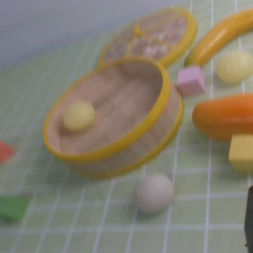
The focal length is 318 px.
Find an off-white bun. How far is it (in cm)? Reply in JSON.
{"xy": [154, 192], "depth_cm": 38.6}
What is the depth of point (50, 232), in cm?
47.7
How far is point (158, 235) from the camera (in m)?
0.39
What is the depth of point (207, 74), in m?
0.53
